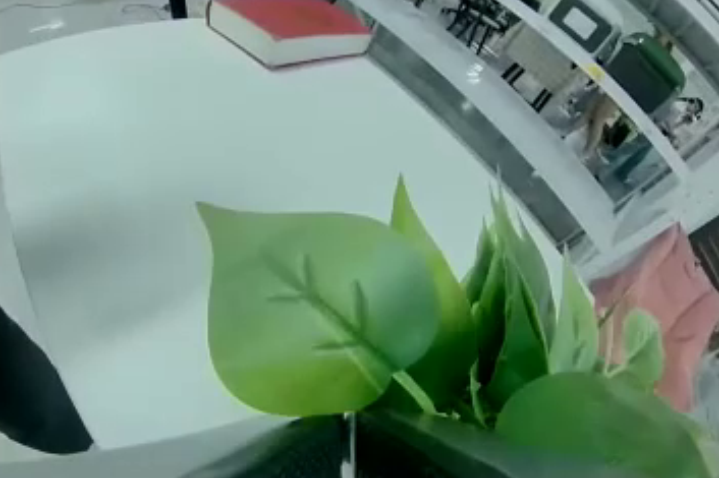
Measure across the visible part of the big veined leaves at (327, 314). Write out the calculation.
Real size ≈ 7.7 cm
Endpoints: (208, 307), (437, 322)
Size in the image = √((437 − 208)² + (322 − 307)²) = 229 px
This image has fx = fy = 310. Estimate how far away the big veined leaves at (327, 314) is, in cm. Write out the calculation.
Depth = focal length × real size / size in the image = 310 × 7.7 / 229 = 10.4 cm
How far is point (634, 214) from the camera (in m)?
1.179
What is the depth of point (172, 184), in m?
0.264
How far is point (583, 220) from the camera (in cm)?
108.5
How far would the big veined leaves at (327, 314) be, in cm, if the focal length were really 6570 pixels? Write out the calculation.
Depth = focal length × real size / size in the image = 6570 × 7.7 / 229 = 220.9 cm
